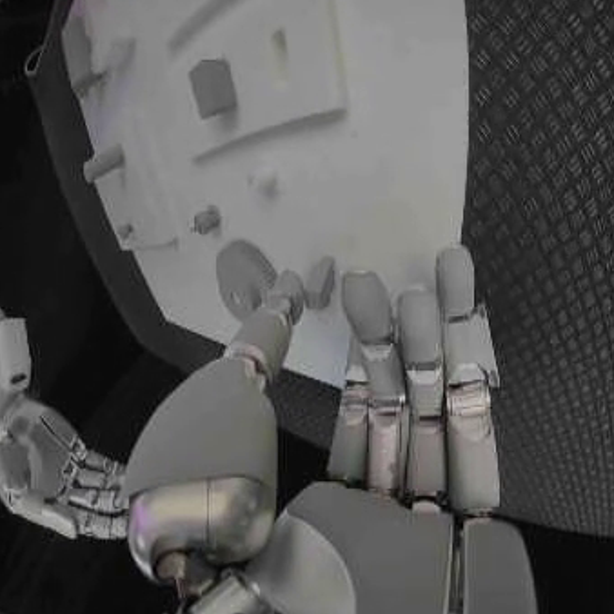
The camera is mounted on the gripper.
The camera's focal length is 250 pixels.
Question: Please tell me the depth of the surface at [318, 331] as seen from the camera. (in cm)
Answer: I'd say 18.2cm.

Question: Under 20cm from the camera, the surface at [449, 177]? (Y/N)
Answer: Y

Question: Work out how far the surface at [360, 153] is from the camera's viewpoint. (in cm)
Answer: Roughly 10.7cm.

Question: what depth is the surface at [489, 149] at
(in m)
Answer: Close to 0.080m.

